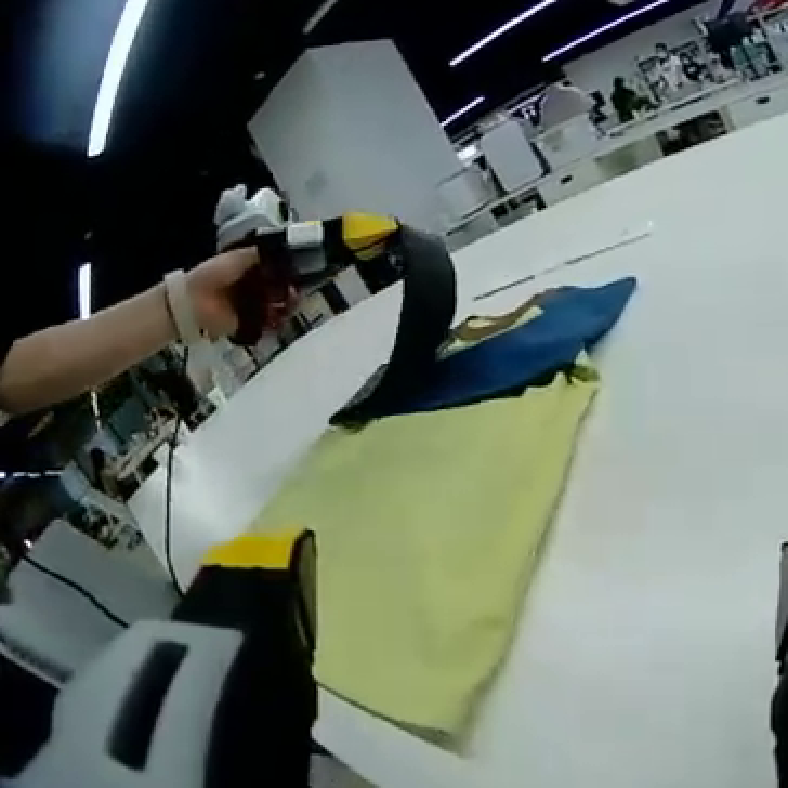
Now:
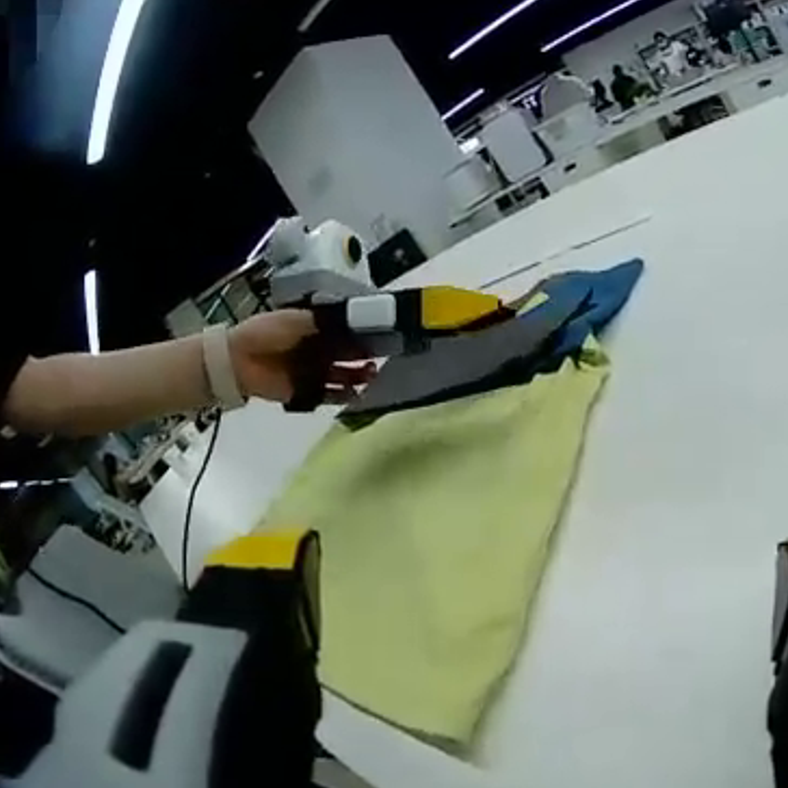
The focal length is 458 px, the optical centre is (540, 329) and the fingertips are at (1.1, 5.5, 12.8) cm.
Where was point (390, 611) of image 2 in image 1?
[384, 610]
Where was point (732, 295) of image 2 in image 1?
[722, 315]
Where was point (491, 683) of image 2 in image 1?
[482, 679]
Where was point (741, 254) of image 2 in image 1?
[732, 275]
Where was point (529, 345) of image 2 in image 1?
[522, 358]
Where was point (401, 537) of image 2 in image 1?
[395, 539]
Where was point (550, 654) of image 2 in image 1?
[541, 653]
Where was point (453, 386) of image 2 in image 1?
[447, 395]
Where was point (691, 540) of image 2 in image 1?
[676, 548]
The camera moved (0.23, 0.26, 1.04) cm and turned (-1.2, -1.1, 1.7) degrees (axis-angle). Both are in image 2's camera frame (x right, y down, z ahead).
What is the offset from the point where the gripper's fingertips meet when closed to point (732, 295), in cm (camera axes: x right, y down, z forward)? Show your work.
Match in image 1: (722, 315)
Lens distortion: small
With the camera's turn undone = (722, 315) rotated by (1.2, 1.1, -1.7) degrees = (732, 300)
Shift in y = 300 - 295 = 5 px, too small to triangulate
Depth ~ 28.2 cm
Right of the camera ~ 12.6 cm
Down from the camera ~ -2.2 cm
From the fingertips = (right, down, depth) - fingertips = (12.6, -2.2, 28.2) - (1.1, 5.5, 12.8) = (11.5, -7.7, 15.4) cm
If I closed now, would that point be between the fingertips? no
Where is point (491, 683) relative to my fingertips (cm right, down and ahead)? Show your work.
Match in image 1: (482, 679)
Lens distortion: large, but it has little effect on this depth
With the camera's turn undone = (482, 679) rotated by (1.2, 1.1, -1.7) degrees = (502, 665)
Shift in y = 665 - 683 = -18 px
Pixels from centre = 665 - 329 = 336 px
Depth = (focal length * move down - pixels from centre * move ahead) / shift = (458 * 0.26 - 336 * 1.04) / (-18) = (119.08 - 349.44) / (-18) = -230.36 / (-18) = 12.8 cm
Right of the camera ~ -1.8 cm
Down from the camera ~ 12.8 cm
From the fingertips = (right, down, depth) - fingertips = (-1.8, 12.8, 12.8) - (1.1, 5.5, 12.8) = (-2.9, 7.3, 0.0) cm
If I closed now, would that point be between the fingertips? no
